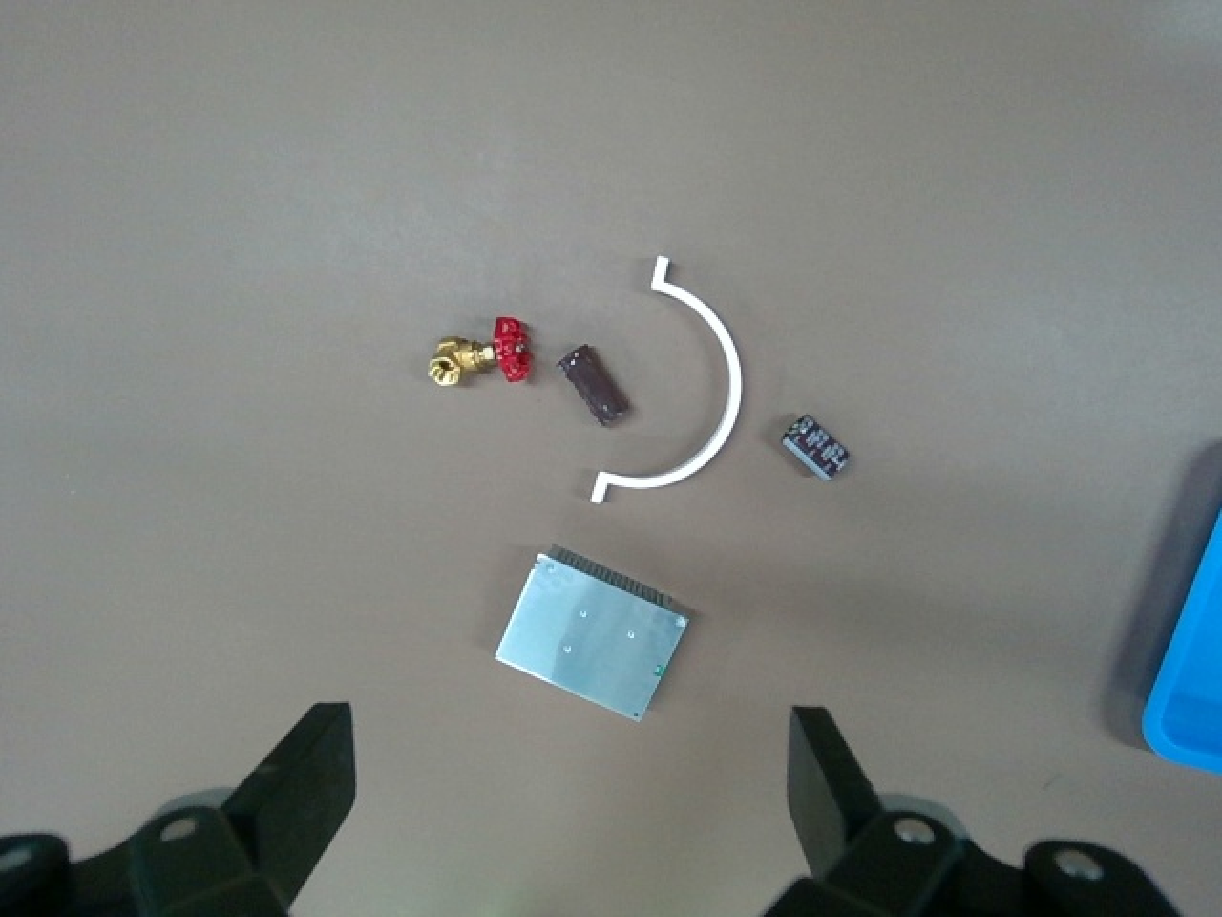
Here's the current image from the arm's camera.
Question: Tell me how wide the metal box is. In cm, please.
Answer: about 13.3 cm

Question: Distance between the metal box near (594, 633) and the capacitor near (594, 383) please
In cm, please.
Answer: about 19.9 cm

